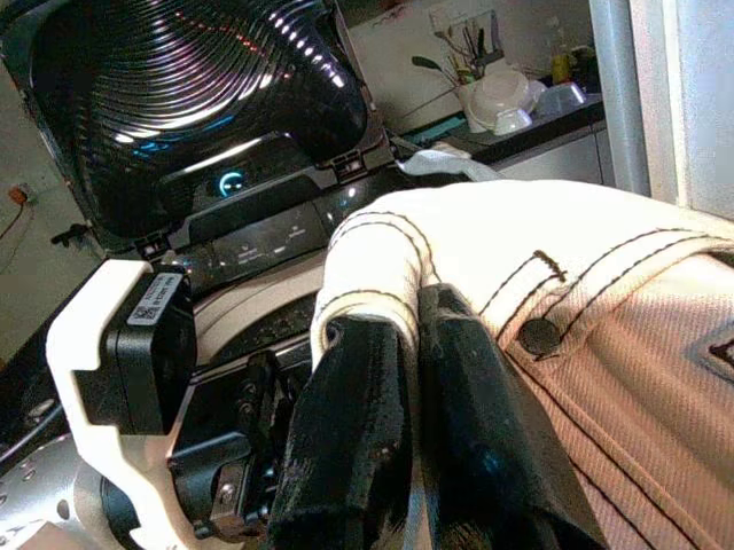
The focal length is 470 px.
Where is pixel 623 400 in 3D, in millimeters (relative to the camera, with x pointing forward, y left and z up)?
(85, -47, -24)

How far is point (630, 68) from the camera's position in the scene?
0.965 ft

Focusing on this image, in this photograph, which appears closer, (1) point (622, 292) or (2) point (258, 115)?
(1) point (622, 292)

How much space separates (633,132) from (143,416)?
32.6 cm

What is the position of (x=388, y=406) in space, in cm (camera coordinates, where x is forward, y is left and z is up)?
(6.2, -0.3, -1.8)

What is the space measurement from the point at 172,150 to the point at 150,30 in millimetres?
161

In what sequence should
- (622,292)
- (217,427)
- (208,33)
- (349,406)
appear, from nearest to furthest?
(349,406)
(622,292)
(217,427)
(208,33)

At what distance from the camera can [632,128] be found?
307mm

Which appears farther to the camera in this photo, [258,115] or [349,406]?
[258,115]

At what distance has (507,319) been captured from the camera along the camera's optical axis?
0.098 m

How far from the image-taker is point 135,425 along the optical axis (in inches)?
5.11

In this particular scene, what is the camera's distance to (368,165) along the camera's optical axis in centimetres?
66.8

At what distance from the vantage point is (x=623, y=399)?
85 mm

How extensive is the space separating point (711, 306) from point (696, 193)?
26.6 cm

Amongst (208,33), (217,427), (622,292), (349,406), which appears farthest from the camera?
(208,33)

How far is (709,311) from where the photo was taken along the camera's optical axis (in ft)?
0.266

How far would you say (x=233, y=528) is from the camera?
0.473 feet

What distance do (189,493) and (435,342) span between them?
116 mm

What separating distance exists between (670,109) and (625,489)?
0.285 m

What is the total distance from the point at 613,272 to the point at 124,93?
0.708 meters

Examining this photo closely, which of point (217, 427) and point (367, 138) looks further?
point (367, 138)

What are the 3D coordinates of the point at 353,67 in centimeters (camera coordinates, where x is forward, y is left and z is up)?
(66.8, 1.9, 28.9)

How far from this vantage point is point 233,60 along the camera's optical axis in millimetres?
632
